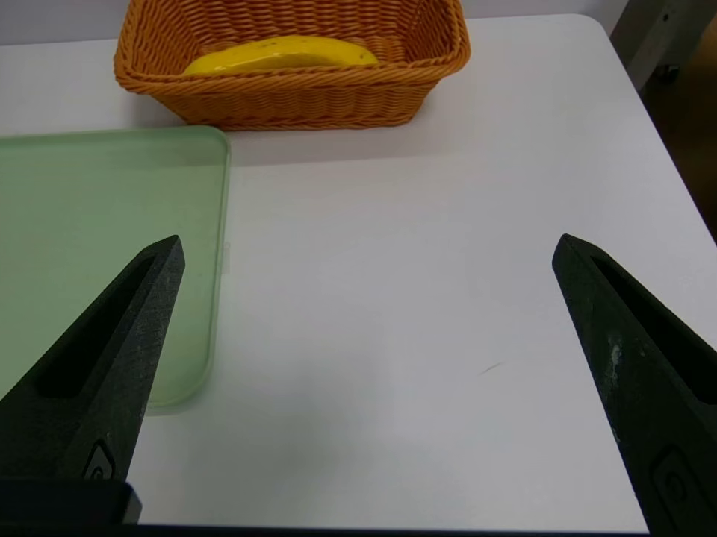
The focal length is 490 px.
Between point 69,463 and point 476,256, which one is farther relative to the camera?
point 476,256

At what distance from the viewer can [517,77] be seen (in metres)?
0.515

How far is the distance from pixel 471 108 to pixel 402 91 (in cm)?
10.7

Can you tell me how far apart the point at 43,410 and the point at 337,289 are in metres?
0.318

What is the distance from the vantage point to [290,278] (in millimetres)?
388

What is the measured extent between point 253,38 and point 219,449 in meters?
0.427

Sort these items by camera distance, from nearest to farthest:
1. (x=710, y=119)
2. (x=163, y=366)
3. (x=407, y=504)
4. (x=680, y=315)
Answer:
(x=407, y=504) → (x=163, y=366) → (x=680, y=315) → (x=710, y=119)

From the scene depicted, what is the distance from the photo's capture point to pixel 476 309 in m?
0.377

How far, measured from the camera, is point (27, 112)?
0.481 metres

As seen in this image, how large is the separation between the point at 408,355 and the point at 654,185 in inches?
10.90

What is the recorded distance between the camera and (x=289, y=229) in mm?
412

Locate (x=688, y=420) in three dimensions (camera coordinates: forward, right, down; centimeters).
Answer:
(7.4, 4.8, 2.2)

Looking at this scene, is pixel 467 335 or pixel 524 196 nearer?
pixel 467 335

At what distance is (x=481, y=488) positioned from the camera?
1.026ft

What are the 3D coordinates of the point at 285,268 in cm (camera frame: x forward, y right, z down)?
(39.3, -6.0, 0.0)

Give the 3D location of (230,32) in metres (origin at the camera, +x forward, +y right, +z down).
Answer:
(0.518, -0.140, -0.257)

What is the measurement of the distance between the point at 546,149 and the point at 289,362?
12.17 inches

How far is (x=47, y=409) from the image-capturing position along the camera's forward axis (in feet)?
0.221

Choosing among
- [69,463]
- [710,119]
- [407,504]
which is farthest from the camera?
[710,119]

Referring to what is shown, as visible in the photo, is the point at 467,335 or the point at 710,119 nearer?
the point at 467,335

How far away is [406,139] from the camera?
468 mm

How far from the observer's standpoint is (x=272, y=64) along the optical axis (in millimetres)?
454

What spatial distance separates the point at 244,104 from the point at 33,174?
0.696ft
